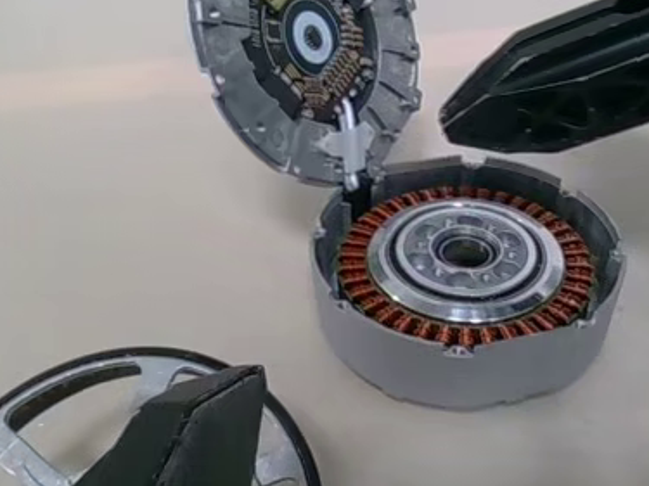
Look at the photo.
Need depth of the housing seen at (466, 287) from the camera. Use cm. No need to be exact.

Around 19 centimetres.

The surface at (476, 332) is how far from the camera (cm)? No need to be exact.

Looks like 18 centimetres.

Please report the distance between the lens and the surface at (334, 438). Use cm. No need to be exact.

Somewhere near 18 centimetres.

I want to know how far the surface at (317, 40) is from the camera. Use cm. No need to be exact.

The surface at (317, 40) sits about 21 centimetres away.

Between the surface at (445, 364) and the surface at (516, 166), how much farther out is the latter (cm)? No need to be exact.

Estimated 5 centimetres.

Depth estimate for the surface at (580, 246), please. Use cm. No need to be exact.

Depth: 20 centimetres.

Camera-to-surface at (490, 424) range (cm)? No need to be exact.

The depth is 18 centimetres.

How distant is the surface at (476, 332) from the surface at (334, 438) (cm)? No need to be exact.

Best guess: 5 centimetres.

